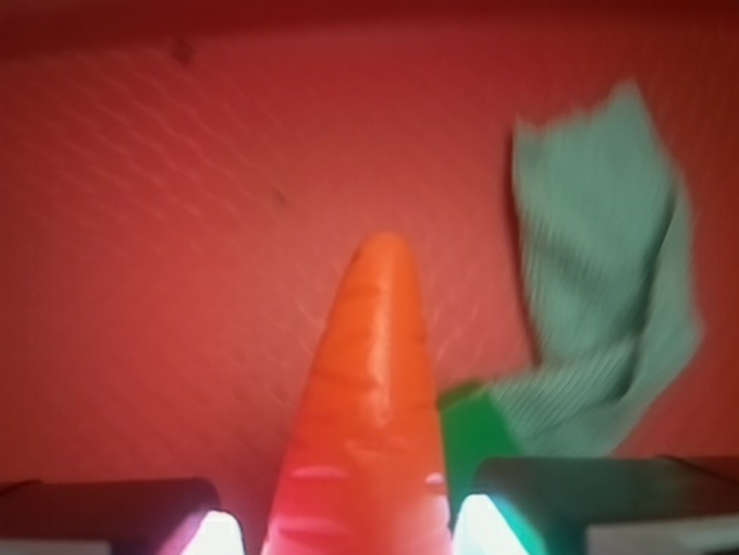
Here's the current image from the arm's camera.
(1) Measure the spot at (126, 48) to the spot at (213, 55), straight line. Measure in inches. Answer in JSON.
Solution: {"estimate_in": 1.2}
(2) Report the depth value at the spot at (339, 259). Measure in inches. Answer in JSON.
Solution: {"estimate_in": 6.5}
(3) Quick one: depth of the spot at (264, 192) (inches)? Answer in JSON.
Solution: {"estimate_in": 6.5}
(4) Please tell me the depth of the spot at (126, 48) as seen from the camera. Measure in inches. Answer in JSON.
Solution: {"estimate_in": 6.8}
(5) distance camera the spot at (712, 354)
Measure in inches. Answer in JSON.
Solution: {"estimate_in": 6.6}
